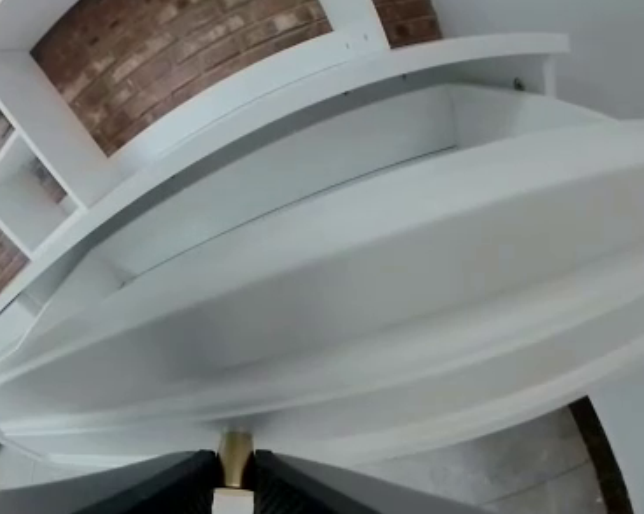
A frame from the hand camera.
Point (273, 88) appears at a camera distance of 644 millimetres.
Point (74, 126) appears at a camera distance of 509 millimetres.
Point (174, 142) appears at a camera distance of 650 millimetres.
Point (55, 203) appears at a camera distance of 601 millimetres.
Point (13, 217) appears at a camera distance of 436 millimetres.
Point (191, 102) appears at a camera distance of 622 millimetres.
